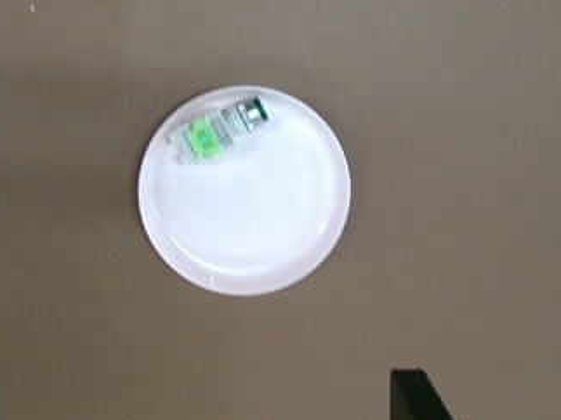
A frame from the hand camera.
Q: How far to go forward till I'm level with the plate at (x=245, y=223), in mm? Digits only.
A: 437
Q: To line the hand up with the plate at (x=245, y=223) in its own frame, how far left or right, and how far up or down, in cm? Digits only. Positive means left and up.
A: -2.3, -6.6
